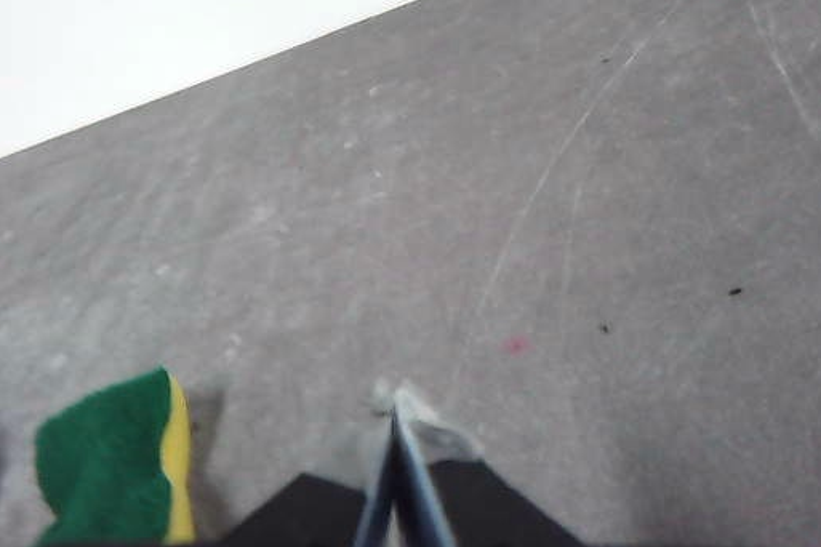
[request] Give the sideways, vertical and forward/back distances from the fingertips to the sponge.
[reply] 0.115 meters to the left, 0.108 meters down, 0.136 meters forward
